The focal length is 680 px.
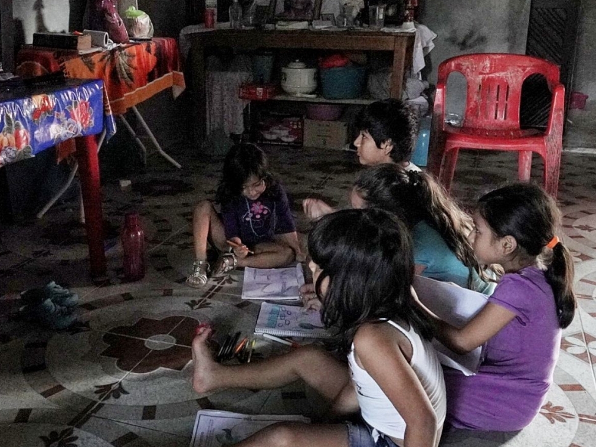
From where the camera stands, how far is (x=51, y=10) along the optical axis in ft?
10.2

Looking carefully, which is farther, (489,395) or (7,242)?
(7,242)

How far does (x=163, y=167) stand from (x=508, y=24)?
2.46 metres

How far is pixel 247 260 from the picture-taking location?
2370 mm

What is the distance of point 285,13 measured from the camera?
14.1ft

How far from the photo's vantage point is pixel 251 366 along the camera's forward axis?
1587 mm

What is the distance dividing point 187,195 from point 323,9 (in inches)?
69.1

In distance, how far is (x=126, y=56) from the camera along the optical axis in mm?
3027

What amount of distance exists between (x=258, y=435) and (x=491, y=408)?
0.57 metres

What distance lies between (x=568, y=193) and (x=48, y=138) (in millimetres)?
2798

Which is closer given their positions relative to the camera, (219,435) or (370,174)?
(219,435)

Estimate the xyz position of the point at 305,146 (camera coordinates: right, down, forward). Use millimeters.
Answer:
(45, -516, 4579)

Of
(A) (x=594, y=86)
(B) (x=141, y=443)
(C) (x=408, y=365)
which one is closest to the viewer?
(C) (x=408, y=365)

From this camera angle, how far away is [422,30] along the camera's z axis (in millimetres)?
4422

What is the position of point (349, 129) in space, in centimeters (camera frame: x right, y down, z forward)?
(32, -60, 442)

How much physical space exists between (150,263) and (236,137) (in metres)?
2.01

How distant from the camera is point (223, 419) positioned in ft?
4.98

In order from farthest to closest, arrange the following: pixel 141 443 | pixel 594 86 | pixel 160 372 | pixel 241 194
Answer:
pixel 594 86
pixel 241 194
pixel 160 372
pixel 141 443

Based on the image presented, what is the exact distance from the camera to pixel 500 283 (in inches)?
56.6

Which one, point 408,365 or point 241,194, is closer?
point 408,365

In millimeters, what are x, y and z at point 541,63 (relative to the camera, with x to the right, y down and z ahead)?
(1085, -716, 3164)

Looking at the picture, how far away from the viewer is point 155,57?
3.36 m

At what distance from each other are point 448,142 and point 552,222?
1.65 metres
